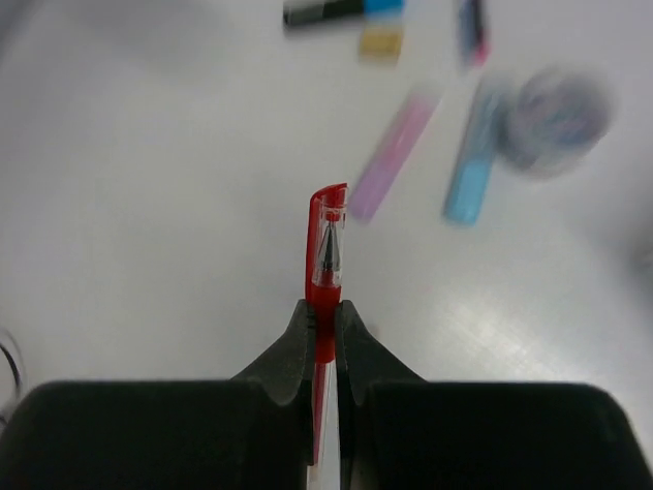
is the red pen near (327, 240) closer than 0.21 m to the camera
True or false? -> True.
what depth is the surface at (94, 242) at
(Unit: m) Number only. -> 0.377
Taking depth into account, what's the distance between the red pen near (327, 240) and the surface at (166, 336)? (Unit: m) Number only. -> 0.272
Need depth of the surface at (465, 247) from the camera. (Unit: m) Number only. -> 0.305
